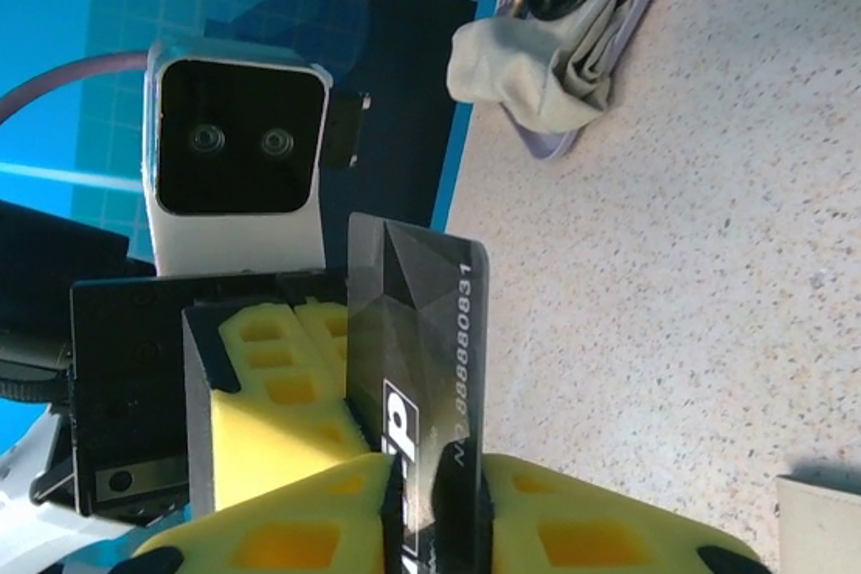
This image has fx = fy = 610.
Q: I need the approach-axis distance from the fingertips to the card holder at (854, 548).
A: About 11.0 centimeters along the axis.
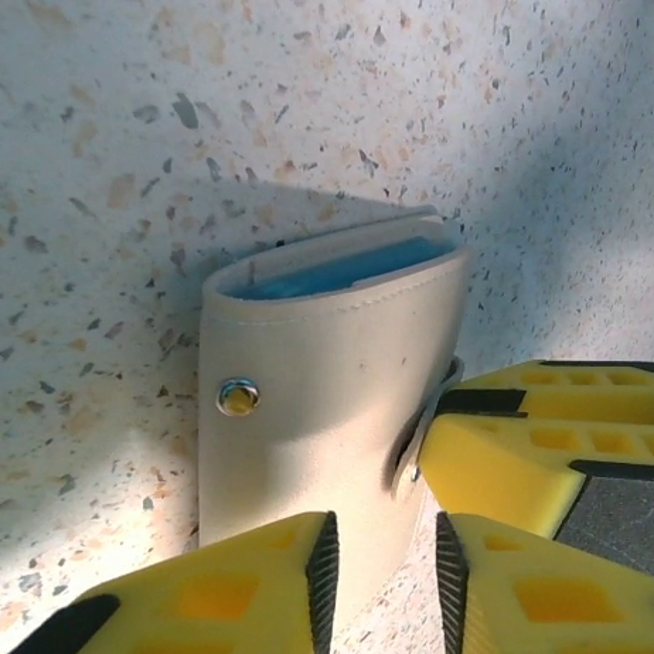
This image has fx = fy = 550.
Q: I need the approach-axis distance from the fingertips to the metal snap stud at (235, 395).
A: About 0.7 centimeters along the axis.
